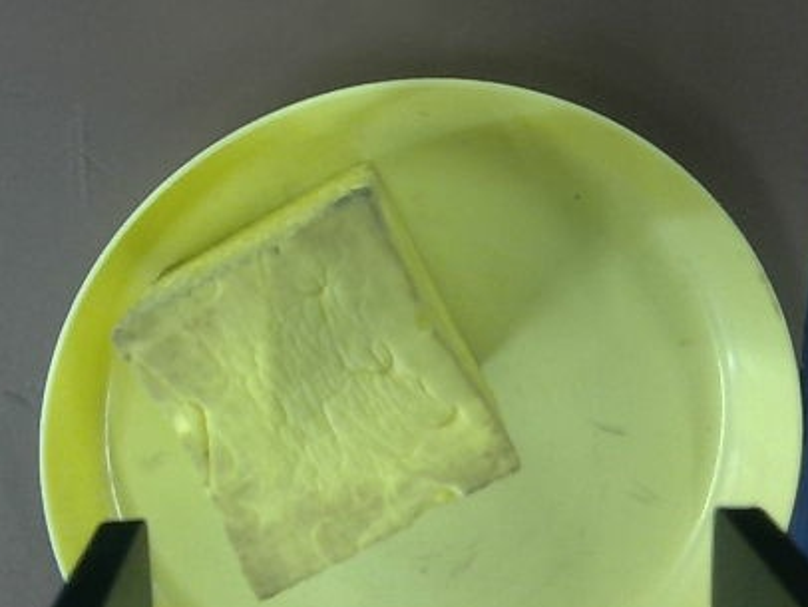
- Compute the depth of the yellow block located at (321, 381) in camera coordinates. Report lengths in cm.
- 17.5 cm
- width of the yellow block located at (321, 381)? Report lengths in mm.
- 55 mm
